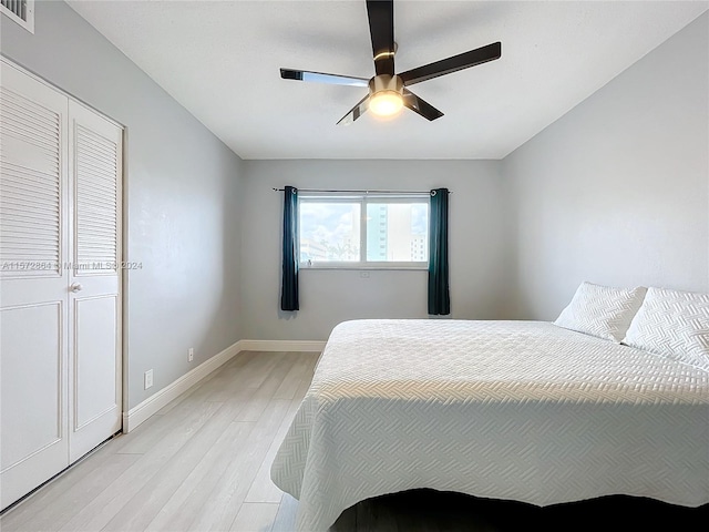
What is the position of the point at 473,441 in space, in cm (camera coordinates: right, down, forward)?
(43, 63, 119)

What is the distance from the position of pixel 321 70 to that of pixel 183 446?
252 centimetres

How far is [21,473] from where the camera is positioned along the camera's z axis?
149cm

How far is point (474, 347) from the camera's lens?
1.84 m

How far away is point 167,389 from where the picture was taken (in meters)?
2.54

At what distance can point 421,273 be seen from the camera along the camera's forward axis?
13.5 ft

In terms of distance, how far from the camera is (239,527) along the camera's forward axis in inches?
53.4

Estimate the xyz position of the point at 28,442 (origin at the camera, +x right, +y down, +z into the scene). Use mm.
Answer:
(-1496, 810, 1520)

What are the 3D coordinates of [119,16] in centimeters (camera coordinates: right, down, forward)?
(-125, -133, 177)

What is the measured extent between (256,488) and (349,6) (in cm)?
241

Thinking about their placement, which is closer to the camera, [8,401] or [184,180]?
[8,401]

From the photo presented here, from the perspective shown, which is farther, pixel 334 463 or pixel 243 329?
pixel 243 329

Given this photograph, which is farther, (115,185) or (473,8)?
(115,185)

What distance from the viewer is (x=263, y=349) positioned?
4.12 metres

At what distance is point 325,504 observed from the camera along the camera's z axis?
113cm

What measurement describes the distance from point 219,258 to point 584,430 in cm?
336

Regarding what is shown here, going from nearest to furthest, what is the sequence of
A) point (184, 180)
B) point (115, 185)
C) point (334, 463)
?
1. point (334, 463)
2. point (115, 185)
3. point (184, 180)

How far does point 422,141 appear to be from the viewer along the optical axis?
3.48 metres

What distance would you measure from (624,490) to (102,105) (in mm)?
3081

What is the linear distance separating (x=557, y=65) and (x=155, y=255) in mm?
3068

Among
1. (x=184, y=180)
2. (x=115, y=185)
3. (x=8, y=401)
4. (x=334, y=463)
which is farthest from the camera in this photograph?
(x=184, y=180)

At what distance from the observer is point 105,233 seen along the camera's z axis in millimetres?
2006

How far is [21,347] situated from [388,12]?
2.26m
